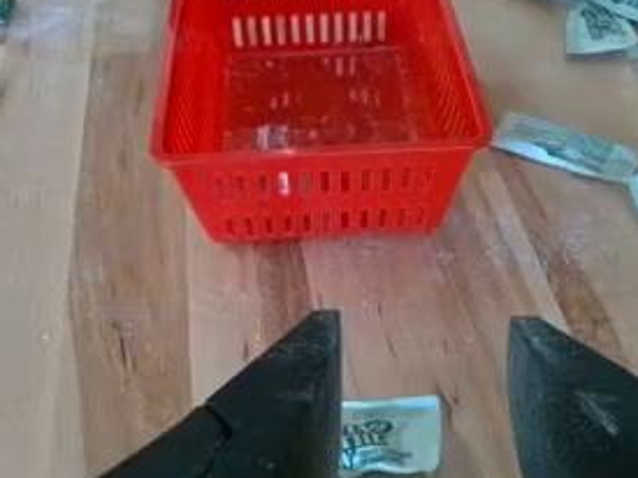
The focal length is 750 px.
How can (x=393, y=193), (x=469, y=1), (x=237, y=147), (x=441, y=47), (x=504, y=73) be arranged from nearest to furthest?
(x=393, y=193)
(x=441, y=47)
(x=237, y=147)
(x=504, y=73)
(x=469, y=1)

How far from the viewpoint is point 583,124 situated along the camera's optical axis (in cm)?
33.5

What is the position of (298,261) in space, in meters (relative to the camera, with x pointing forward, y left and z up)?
(0.288, 0.007, -0.008)

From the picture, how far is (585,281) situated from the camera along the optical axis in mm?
275

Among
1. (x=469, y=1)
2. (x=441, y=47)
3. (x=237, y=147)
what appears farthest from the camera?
(x=469, y=1)

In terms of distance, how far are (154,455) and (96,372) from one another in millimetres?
204

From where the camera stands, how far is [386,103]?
34.7 cm

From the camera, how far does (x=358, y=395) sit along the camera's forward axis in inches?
9.81

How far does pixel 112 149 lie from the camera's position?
0.337 m

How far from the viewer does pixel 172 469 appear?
0.211 ft

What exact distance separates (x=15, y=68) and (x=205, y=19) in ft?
0.348

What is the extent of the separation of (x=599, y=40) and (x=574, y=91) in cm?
4.2

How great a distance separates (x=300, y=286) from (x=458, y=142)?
80 mm

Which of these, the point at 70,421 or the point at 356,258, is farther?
the point at 356,258

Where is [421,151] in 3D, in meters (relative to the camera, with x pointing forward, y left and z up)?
(0.248, -0.034, 0.029)

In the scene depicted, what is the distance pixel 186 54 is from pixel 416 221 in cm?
11.4

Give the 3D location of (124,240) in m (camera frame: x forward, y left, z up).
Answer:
(0.300, 0.076, 0.000)

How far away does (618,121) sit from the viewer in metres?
0.335

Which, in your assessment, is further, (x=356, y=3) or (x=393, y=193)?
(x=356, y=3)

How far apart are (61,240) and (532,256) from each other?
184mm

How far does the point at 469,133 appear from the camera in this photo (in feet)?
0.851

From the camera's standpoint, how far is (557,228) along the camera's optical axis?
29.3cm

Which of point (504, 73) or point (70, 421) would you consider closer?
point (70, 421)
